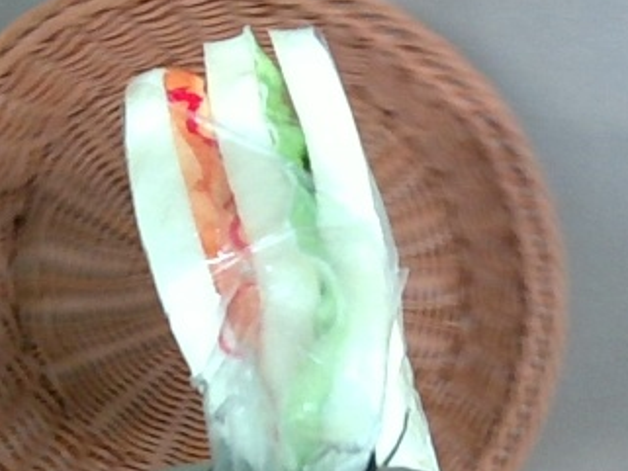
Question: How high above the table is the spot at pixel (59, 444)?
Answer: It's 0.022 m up.

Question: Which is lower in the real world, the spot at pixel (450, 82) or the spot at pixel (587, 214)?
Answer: It's the spot at pixel (587, 214).

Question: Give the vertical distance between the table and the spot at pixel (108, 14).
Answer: It's 0.051 m up.

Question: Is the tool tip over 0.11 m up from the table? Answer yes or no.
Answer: Yes

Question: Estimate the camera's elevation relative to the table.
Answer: The camera is at 0.367 m.

